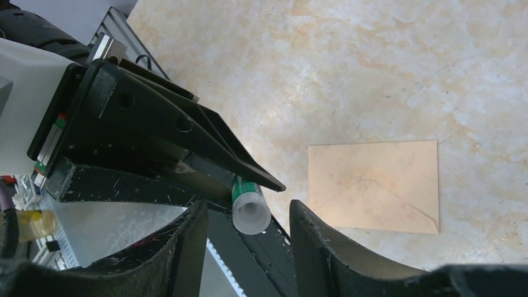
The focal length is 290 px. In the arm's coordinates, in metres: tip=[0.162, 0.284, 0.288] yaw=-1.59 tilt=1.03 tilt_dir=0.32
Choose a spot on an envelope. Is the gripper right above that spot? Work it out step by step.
Envelope: pixel (372, 180)
Where the gripper would land: (251, 203)
Error right in the picture ~ 0.031 m
Error up in the picture ~ 0.017 m
Picture right, in the arm's axes = (cos(yaw), sin(yaw)) = (cos(-1.59), sin(-1.59)) = (-0.019, -1.000)
Picture up, in the arm's axes = (-sin(yaw), cos(yaw)) = (1.000, -0.019)
Move = error right * picture right + error up * picture up = 0.031 * (-0.019, -1.000) + 0.017 * (1.000, -0.019) = (0.016, -0.031) m
New position = tip + move = (0.162, 0.284) + (0.016, -0.031) = (0.178, 0.253) m
Distance to move = sqrt(0.016**2 + (-0.031)**2) = 0.035 m
Lined up (within 0.02 m)? 0.035 >= 0.02, so no
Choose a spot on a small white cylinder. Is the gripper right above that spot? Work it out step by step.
Small white cylinder: pixel (251, 210)
Where the gripper would land: (251, 203)
Error right in the picture ~ -0.001 m
Error up in the picture ~ -0.004 m
Picture right, in the arm's axes = (cos(yaw), sin(yaw)) = (cos(-1.59), sin(-1.59)) = (-0.019, -1.000)
Picture up, in the arm's axes = (-sin(yaw), cos(yaw)) = (1.000, -0.019)
Move = error right * picture right + error up * picture up = -0.001 * (-0.019, -1.000) + (-0.004) * (1.000, -0.019) = (-0.004, 0.001) m
New position = tip + move = (0.162, 0.284) + (-0.004, 0.001) = (0.158, 0.285) m
Distance to move = sqrt((-0.004)**2 + 0.001**2) = 0.004 m
Lined up (within 0.02 m)? 0.004 < 0.02, so yes
